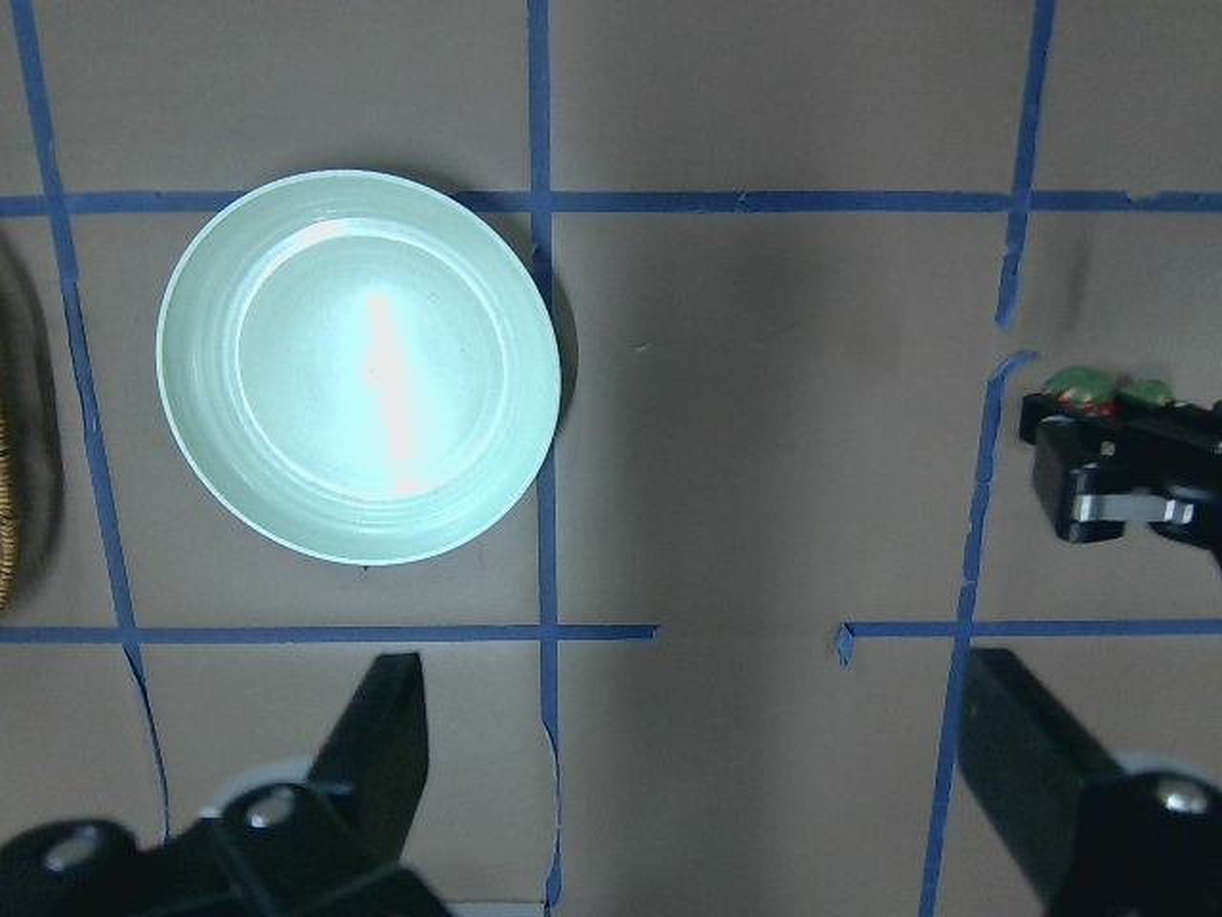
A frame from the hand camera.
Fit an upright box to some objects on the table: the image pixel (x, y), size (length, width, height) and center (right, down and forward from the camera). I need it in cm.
light green plate: [356, 365], [19.2, 19.1, 2.4], [-12.4, -4.3, 45.6] cm

